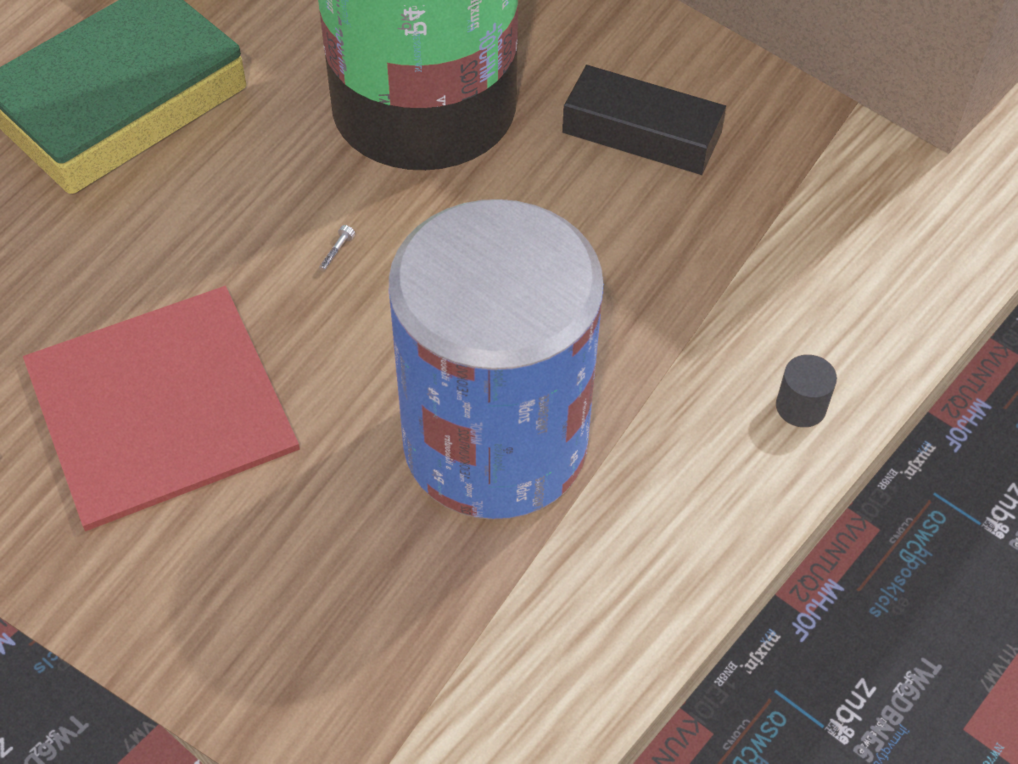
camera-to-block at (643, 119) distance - 67.9 centimeters
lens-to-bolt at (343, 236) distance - 65.7 centimeters
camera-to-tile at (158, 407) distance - 60.6 centimeters
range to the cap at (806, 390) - 59.3 centimeters
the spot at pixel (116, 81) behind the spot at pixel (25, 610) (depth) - 12.1 centimeters
